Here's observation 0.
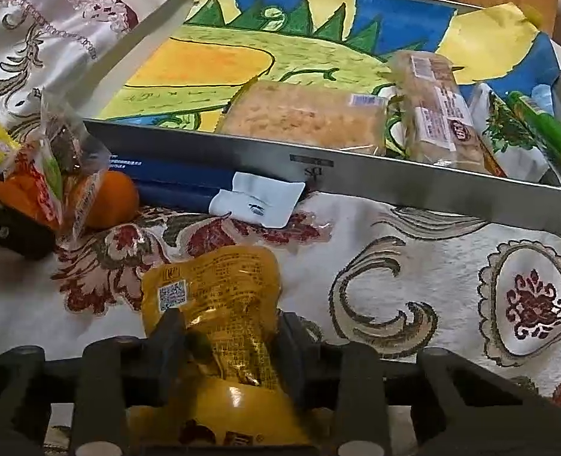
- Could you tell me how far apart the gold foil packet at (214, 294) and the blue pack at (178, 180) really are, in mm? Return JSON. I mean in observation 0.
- {"answer_mm": 117}
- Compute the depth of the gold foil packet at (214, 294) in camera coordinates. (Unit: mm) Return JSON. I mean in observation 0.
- {"answer_mm": 141}
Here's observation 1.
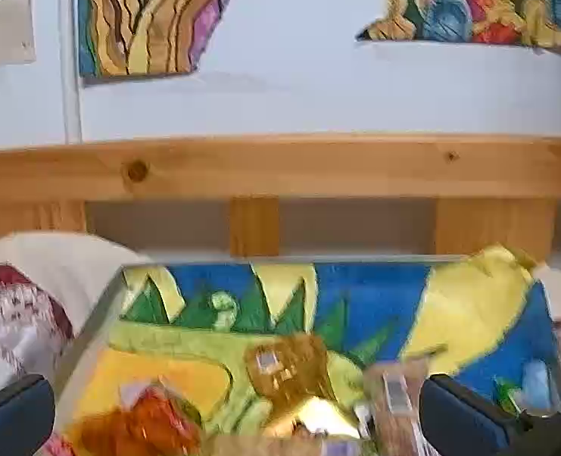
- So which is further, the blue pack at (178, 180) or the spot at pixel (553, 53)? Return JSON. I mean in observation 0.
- {"answer": "spot at pixel (553, 53)"}
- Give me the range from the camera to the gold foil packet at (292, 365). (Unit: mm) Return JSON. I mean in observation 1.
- {"answer_mm": 396}
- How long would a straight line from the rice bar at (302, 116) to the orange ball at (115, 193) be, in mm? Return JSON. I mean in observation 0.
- {"answer_mm": 124}
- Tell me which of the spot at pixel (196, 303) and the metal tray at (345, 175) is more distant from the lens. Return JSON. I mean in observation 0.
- {"answer": "metal tray at (345, 175)"}
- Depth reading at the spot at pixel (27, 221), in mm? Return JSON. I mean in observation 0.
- {"answer_mm": 180}
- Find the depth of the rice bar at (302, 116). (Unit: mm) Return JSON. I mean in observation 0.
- {"answer_mm": 270}
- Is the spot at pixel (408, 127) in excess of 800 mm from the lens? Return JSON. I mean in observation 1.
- {"answer": false}
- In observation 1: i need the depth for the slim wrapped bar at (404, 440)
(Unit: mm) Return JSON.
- {"answer_mm": 307}
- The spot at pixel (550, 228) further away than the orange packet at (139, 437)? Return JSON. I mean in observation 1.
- {"answer": true}
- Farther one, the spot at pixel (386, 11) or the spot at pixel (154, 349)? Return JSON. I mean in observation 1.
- {"answer": "spot at pixel (386, 11)"}
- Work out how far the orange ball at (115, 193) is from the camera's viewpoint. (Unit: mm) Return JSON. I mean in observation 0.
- {"answer_mm": 211}
